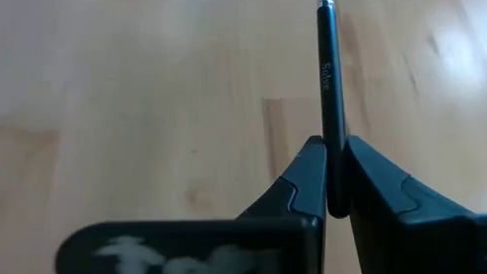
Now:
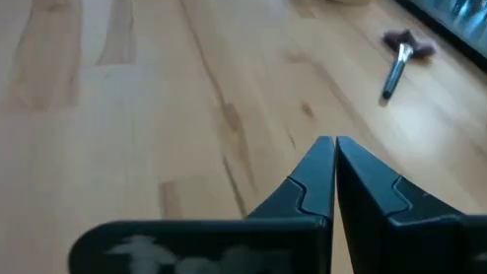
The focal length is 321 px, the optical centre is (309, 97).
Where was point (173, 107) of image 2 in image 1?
[280, 4]
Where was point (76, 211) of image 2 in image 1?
[177, 111]
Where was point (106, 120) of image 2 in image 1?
[207, 5]
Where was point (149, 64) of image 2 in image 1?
out of view
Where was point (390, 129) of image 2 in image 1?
out of view
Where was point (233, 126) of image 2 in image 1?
[346, 43]
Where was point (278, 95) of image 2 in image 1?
[399, 13]
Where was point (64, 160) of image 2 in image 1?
[163, 46]
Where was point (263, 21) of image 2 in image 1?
out of view
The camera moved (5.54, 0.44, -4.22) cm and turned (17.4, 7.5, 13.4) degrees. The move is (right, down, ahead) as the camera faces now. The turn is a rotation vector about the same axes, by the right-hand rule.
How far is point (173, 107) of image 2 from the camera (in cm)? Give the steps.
In image 1: (280, 4)
Lens distortion: small
Without the rotation = (280, 4) rotated by (-17.4, -7.5, -13.4) degrees = (229, 116)
Shift in x = 229 − 173 = 56 px
Pixels from centre = 229 − 309 = -80 px
Depth = (focal length × move right − pixels from centre × move ahead) / shift = (321 × 5.54 − (-80) × (-4.22)) / 56 = (1778.34 − 337.6) / 56 = 1440.74 / 56 = 25.7 cm
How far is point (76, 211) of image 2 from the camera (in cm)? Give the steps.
In image 1: (177, 111)
Lens distortion: small
Without the rotation = (177, 111) rotated by (-17.4, -7.5, -13.4) degrees = (132, 259)
Shift in x = 132 − 76 = 56 px
Pixels from centre = 132 − 309 = -177 px
Depth = (focal length × move right − pixels from centre × move ahead) / shift = (321 × 5.54 − (-177) × (-4.22)) / 56 = (1778.34 − 746.94) / 56 = 1031.4 / 56 = 18.4 cm
